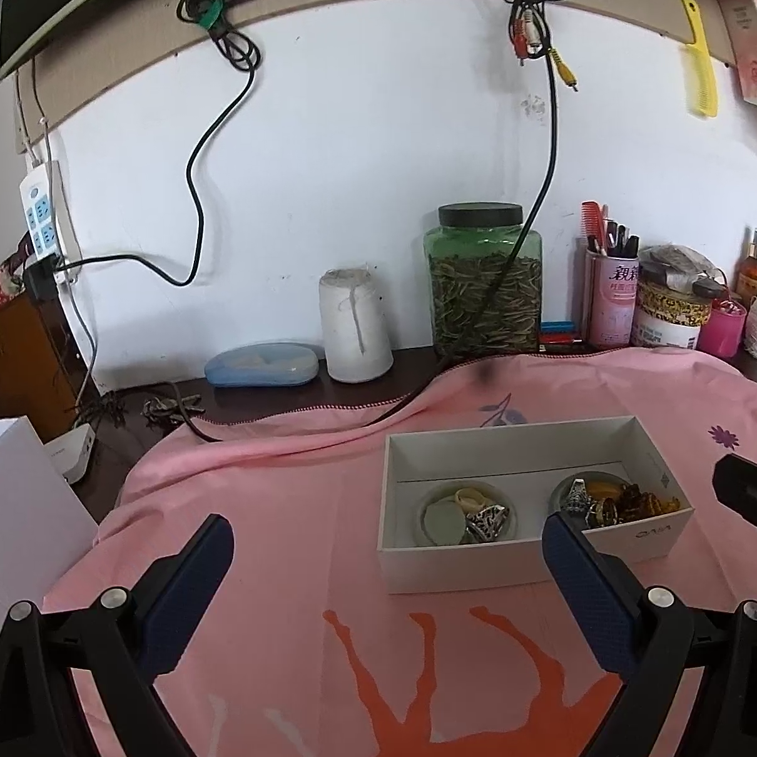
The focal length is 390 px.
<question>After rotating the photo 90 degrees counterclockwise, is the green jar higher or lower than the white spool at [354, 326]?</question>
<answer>higher</answer>
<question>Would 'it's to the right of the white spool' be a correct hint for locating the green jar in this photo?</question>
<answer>yes</answer>
